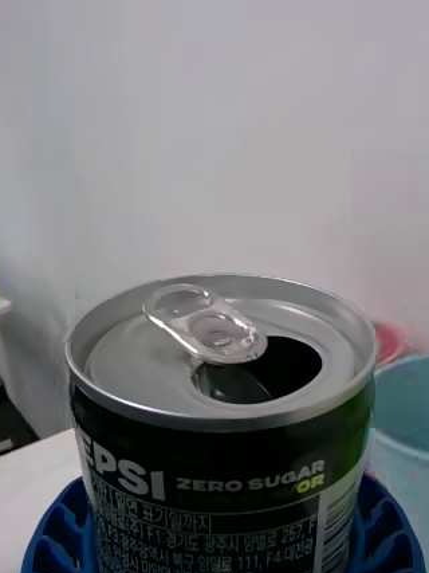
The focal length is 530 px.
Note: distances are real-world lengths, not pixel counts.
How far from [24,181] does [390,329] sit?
123.6 centimetres

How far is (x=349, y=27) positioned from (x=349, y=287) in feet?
0.787

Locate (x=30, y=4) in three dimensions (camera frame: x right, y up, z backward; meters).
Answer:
(-0.372, 0.569, -1.077)

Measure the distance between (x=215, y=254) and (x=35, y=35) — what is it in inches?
27.42

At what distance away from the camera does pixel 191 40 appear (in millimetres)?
658

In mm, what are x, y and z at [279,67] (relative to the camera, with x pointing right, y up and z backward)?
(66, 222, -541)

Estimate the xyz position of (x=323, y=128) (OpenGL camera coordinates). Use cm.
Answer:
(10.5, 15.2, -51.2)

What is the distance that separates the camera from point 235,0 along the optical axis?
1.877 ft

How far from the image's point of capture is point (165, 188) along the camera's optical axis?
816 mm

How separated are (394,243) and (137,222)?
0.557 metres

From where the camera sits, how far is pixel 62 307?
154.7cm

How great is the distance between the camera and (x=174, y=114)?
0.735 m

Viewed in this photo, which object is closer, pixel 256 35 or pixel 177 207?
pixel 256 35

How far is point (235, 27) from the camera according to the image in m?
0.583

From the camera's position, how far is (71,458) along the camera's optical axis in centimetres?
81.5

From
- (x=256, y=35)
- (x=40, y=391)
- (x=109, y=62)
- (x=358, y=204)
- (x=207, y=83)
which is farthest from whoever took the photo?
(x=40, y=391)

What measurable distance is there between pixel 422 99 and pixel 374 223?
4.56 inches

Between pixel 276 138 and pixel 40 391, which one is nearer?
pixel 276 138

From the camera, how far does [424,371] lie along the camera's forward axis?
39.9 centimetres

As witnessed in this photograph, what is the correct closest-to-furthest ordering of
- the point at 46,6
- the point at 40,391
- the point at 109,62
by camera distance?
the point at 109,62 → the point at 46,6 → the point at 40,391

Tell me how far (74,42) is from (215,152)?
46.0 centimetres

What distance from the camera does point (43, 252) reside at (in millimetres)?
1522

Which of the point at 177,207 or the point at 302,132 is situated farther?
the point at 177,207
